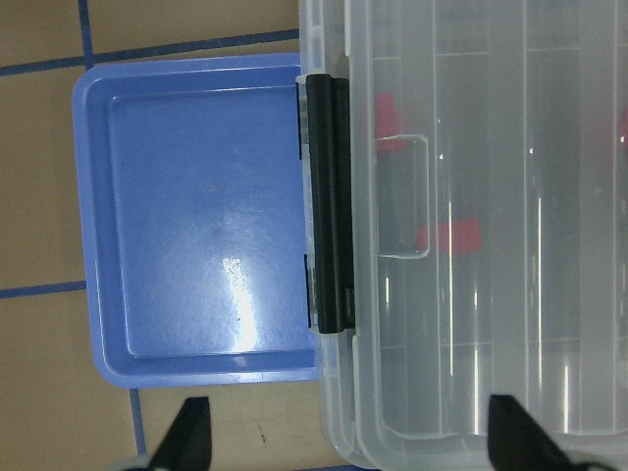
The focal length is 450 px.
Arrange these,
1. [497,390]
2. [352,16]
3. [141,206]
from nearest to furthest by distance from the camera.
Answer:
[352,16]
[497,390]
[141,206]

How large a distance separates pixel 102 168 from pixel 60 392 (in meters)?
0.252

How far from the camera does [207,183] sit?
0.481 meters

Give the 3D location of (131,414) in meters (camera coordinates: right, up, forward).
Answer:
(-0.205, -0.198, 0.499)

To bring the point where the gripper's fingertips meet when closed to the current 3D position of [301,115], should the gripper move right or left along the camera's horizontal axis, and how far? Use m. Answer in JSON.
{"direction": "left", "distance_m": 0.023}

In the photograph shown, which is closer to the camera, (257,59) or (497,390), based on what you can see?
(497,390)

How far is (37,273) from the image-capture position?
1.615 ft

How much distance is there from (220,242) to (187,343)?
11.6 cm

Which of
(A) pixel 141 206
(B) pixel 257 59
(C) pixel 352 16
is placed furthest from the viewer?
(A) pixel 141 206

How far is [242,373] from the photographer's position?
18.49 inches

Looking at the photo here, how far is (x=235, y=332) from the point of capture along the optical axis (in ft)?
1.607

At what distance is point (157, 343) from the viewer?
492 millimetres

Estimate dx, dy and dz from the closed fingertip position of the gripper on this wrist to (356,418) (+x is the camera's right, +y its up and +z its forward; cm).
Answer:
(1.6, -7.3, 16.3)

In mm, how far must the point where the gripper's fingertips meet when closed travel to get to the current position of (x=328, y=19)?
254

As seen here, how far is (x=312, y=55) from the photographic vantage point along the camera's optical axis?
30.9 cm

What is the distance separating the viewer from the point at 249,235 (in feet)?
1.587

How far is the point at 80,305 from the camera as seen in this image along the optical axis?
49.2 cm

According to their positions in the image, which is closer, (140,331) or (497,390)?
(497,390)

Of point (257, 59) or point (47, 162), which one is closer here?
point (257, 59)

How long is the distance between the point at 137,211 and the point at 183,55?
6.76 inches

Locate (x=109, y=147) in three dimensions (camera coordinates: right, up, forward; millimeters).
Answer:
(-220, 92, 478)

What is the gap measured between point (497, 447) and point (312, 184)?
21.0 centimetres

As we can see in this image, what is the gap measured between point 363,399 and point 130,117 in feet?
1.208

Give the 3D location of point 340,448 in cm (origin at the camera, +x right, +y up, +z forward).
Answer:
(1.6, -15.2, 32.3)

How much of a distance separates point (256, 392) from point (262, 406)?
0.058 ft

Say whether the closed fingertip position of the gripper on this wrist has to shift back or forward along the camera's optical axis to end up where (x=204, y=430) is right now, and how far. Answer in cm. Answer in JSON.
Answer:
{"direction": "back", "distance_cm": 2.3}

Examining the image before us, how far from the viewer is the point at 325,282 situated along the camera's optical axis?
312 mm
